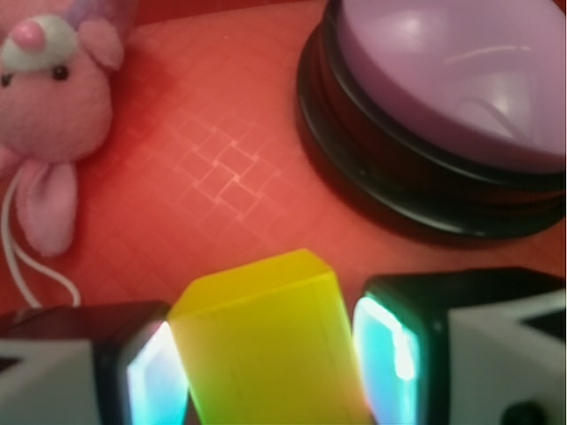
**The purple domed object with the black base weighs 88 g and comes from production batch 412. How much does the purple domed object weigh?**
The purple domed object weighs 88 g.

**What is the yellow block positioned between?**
The two gripper fingers

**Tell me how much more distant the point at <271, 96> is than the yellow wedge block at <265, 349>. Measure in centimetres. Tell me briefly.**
4.5 cm.

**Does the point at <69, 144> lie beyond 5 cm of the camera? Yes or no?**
Yes.

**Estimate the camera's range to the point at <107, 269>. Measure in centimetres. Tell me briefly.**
About 7.6 cm.

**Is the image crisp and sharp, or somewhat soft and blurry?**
Somewhat soft and blurry

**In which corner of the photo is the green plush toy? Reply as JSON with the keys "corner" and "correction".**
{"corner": "top left", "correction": "The plush toy is pink, not green."}

